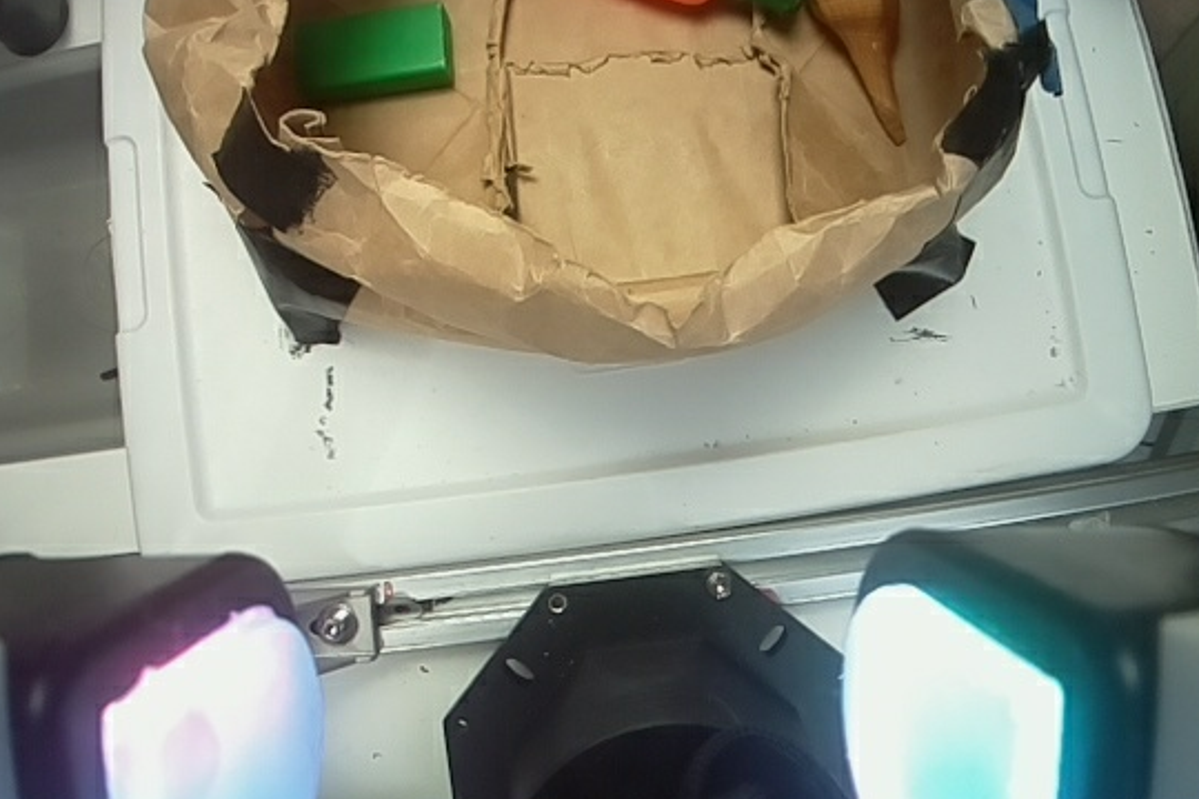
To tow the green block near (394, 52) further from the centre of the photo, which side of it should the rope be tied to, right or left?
left

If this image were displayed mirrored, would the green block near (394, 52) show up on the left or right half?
right

